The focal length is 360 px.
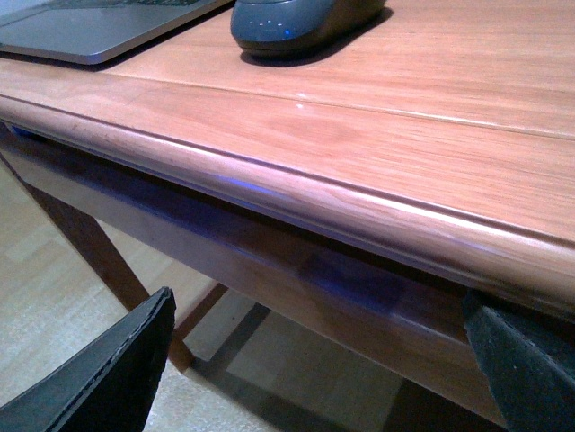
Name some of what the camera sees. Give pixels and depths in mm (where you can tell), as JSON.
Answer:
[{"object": "mouse", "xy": [302, 21], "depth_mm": 170}, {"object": "worktop", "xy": [431, 152], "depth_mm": 107}, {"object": "laptop", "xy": [100, 28]}]

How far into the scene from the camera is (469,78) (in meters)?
0.142

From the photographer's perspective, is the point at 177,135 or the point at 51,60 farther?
the point at 51,60

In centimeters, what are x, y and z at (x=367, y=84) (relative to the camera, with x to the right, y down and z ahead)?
(3.4, -5.8, 15.3)

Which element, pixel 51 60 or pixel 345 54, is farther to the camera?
pixel 51 60

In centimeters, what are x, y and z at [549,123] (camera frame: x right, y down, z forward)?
(8.1, -3.0, 11.0)

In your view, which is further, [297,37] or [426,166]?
[297,37]

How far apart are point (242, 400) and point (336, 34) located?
2.990ft

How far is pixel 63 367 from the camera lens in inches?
2.68

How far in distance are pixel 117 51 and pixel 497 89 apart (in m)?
0.231

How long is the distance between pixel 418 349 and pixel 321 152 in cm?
7.4

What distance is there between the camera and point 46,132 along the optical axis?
0.646 feet

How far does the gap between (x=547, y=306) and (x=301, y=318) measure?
9.8 cm

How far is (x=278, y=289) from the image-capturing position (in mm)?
154

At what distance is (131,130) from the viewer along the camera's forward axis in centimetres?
15.5

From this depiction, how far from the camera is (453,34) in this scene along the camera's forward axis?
18.5 centimetres

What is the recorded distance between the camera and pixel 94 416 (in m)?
0.065

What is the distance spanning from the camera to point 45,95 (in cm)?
21.3
